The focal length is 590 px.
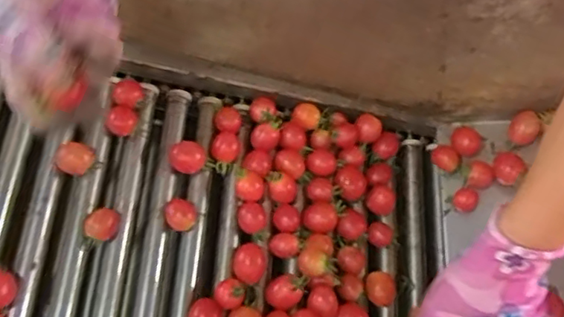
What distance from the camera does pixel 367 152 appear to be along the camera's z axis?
587 millimetres

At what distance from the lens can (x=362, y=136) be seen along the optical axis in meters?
0.58

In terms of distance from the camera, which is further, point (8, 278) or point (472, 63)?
point (472, 63)

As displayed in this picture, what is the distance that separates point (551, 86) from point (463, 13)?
144 mm

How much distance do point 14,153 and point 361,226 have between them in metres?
0.31

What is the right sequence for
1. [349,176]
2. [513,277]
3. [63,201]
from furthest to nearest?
[349,176] → [63,201] → [513,277]

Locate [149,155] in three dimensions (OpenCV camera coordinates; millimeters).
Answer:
(-119, -3, 534)

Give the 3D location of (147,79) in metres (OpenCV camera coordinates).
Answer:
(-0.129, -0.076, 0.566)

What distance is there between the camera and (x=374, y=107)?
0.59m

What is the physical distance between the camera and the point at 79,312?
474 mm

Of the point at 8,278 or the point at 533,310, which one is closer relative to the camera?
the point at 533,310

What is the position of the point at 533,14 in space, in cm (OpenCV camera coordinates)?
(19.3, -11.0, 43.6)

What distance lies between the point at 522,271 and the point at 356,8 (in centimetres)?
22.5

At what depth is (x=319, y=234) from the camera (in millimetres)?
540

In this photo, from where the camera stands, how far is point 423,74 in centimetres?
52.4

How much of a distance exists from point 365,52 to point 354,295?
217 mm

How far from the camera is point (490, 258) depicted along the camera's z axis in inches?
15.31

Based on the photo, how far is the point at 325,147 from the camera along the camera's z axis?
572 millimetres

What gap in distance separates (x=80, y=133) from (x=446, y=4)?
0.32 m

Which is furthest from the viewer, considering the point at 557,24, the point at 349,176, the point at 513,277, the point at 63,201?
the point at 349,176

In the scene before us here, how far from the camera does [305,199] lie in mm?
558
